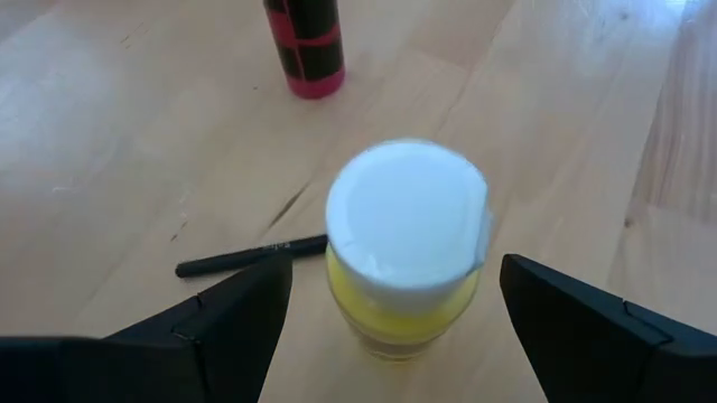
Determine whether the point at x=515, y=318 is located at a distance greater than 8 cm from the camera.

yes

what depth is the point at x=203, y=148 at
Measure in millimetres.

191 mm

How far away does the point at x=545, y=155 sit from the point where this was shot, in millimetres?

180 mm

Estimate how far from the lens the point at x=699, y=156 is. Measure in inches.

7.0 in

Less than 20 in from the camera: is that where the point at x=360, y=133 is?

yes

